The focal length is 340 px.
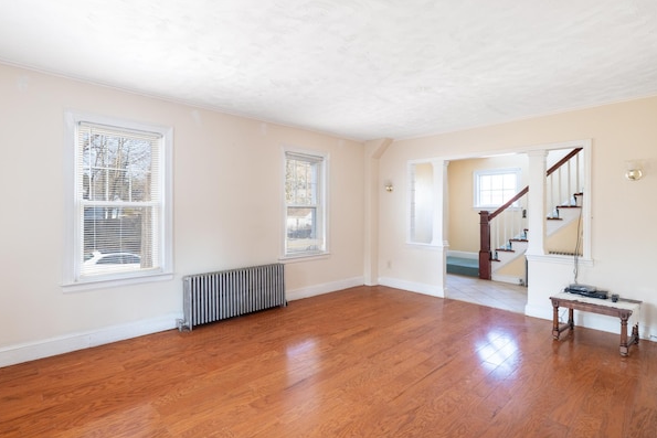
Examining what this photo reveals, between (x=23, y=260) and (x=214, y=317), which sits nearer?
(x=23, y=260)

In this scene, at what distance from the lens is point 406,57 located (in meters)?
2.74

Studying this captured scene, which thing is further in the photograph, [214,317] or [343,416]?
[214,317]

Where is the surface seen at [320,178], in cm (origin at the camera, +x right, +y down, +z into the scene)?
(-13, -66, 551)

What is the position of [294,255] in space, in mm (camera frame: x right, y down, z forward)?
(-512, 543, 5124)

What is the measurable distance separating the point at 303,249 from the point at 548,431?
3.75m

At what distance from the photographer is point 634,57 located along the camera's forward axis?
107 inches

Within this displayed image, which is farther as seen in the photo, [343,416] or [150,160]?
[150,160]

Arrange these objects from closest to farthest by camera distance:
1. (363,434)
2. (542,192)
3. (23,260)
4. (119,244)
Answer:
(363,434)
(23,260)
(119,244)
(542,192)

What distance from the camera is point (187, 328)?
3.83m

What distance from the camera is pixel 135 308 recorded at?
3620 millimetres

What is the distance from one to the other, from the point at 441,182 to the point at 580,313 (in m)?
2.45

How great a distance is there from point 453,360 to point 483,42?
2634mm

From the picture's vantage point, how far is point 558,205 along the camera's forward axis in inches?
214

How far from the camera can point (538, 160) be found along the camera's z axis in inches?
171

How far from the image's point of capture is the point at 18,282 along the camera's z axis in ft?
9.72

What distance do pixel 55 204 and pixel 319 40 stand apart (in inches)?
109

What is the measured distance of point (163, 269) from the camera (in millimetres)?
3815

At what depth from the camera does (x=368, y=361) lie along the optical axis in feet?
10.1

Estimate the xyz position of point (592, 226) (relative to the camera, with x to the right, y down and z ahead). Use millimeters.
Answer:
(3009, 87, 3912)

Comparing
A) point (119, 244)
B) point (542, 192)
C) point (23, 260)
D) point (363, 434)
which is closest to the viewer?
point (363, 434)

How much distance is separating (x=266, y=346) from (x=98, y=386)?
1.37 m

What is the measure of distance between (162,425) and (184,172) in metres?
2.62
